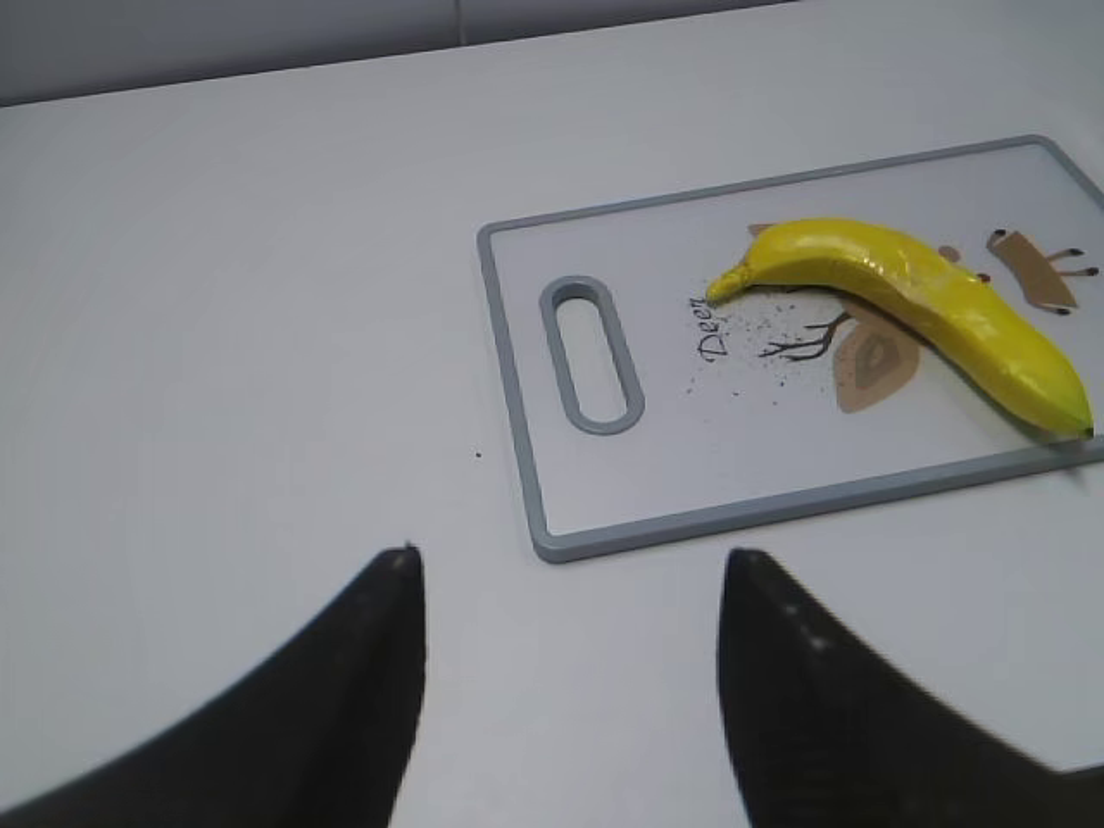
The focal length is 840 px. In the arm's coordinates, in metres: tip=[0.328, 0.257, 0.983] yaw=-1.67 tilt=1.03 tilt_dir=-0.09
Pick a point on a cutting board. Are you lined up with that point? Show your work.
Cutting board: pixel (520, 395)
Going straight down, the gripper lands: below the picture
Offset right in the picture: about -0.025 m
Offset up in the picture: about 0.216 m
Picture right, in the arm's axes = (cos(yaw), sin(yaw)) = (cos(-1.67), sin(-1.67)) = (-0.099, -0.995)
Picture up, in the arm's axes = (-sin(yaw), cos(yaw)) = (0.995, -0.099)
Move = offset right * picture right + offset up * picture up = -0.025 * (-0.099, -0.995) + 0.216 * (0.995, -0.099) = (0.217, 0.003) m
New position = tip + move = (0.328, 0.257) + (0.217, 0.003) = (0.545, 0.260) m
Distance to move = sqrt(0.217^2 + 0.003^2) = 0.217 m
Lined up (within 0.02 m)? 0.217 >= 0.02, so no
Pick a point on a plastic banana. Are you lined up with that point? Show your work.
Plastic banana: pixel (925, 304)
Going straight down, the gripper lands: below the picture
Offset right in the picture: about 0.175 m
Offset up in the picture: about 0.245 m
Picture right, in the arm's axes = (cos(yaw), sin(yaw)) = (cos(-1.67), sin(-1.67)) = (-0.099, -0.995)
Picture up, in the arm's axes = (-sin(yaw), cos(yaw)) = (0.995, -0.099)
Move = offset right * picture right + offset up * picture up = 0.175 * (-0.099, -0.995) + 0.245 * (0.995, -0.099) = (0.226, -0.198) m
New position = tip + move = (0.328, 0.257) + (0.226, -0.198) = (0.554, 0.059) m
Distance to move = sqrt(0.226^2 + (-0.198)^2) = 0.300 m
Lined up (within 0.02 m)? 0.300 >= 0.02, so no
